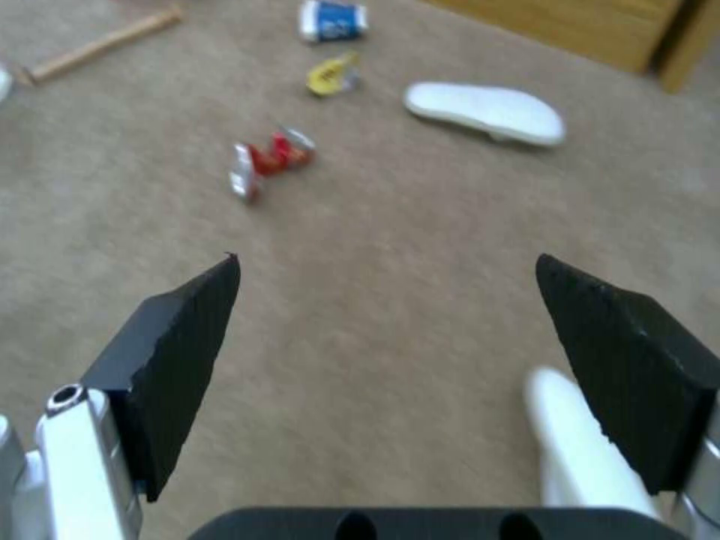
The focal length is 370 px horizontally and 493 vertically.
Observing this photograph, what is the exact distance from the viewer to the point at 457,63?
664mm

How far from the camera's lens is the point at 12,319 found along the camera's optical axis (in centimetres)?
37.1

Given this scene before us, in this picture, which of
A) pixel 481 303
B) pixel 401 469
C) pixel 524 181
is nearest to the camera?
pixel 401 469

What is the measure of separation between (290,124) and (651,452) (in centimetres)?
53.6

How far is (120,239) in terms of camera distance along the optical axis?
42.7 cm

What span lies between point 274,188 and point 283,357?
0.188 metres

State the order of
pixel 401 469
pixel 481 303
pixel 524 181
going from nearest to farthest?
pixel 401 469 < pixel 481 303 < pixel 524 181

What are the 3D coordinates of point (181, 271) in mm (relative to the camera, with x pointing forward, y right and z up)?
(415, -208, -3)

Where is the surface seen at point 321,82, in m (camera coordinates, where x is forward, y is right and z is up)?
(0.575, -0.063, 0.223)

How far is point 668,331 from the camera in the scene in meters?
0.083

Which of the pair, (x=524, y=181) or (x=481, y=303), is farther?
(x=524, y=181)

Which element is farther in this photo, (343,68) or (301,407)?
(343,68)

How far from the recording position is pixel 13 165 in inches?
18.39

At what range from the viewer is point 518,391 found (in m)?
0.378

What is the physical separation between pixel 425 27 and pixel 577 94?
0.300m

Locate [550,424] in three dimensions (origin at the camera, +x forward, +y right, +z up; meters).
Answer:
(0.328, 0.175, -0.108)

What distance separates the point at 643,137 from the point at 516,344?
43.3cm

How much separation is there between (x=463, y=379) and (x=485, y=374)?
2.6cm

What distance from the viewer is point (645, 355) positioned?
8.1 centimetres

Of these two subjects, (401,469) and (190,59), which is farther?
(190,59)

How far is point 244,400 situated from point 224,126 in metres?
0.326

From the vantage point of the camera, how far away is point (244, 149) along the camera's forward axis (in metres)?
0.471

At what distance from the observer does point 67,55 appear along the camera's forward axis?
0.576 metres
